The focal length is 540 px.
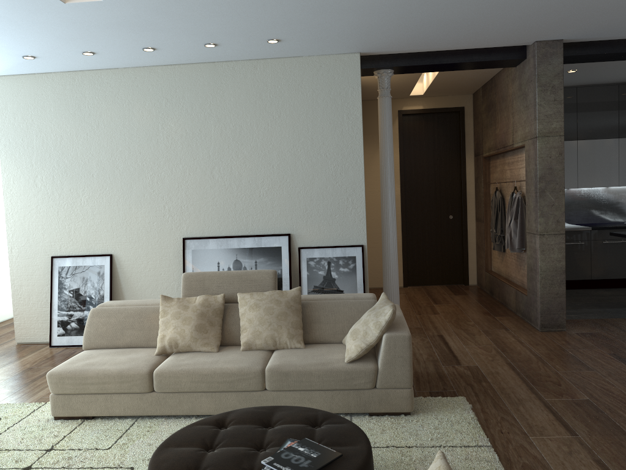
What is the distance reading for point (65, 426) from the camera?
12.3 feet

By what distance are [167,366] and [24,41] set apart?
319 centimetres

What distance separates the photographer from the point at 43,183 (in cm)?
601

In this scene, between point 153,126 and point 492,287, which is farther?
point 492,287

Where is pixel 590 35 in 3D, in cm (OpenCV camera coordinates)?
(275, -198, 538)

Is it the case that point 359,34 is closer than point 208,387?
No

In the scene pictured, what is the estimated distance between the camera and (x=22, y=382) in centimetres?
480

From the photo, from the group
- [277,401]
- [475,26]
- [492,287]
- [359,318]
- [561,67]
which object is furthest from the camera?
[492,287]

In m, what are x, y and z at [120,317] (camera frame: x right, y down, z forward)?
(-1.55, 0.66, 4.38)

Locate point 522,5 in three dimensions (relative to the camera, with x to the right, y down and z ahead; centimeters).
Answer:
(170, -186, 441)

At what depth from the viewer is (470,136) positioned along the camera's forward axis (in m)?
8.46

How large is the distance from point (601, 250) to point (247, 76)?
5.59 metres

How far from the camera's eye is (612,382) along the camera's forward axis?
418 centimetres

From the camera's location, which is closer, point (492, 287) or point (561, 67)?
point (561, 67)

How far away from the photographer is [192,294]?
4.42 metres

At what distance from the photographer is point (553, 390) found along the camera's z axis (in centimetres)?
405

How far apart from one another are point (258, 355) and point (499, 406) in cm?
174

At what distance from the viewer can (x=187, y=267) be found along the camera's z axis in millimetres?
5885

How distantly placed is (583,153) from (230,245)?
5.60 m

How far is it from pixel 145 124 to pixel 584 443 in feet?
16.3

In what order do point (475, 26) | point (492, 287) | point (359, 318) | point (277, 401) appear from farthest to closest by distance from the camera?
point (492, 287) → point (475, 26) → point (359, 318) → point (277, 401)

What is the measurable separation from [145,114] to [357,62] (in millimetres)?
2341

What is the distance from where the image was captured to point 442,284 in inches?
345
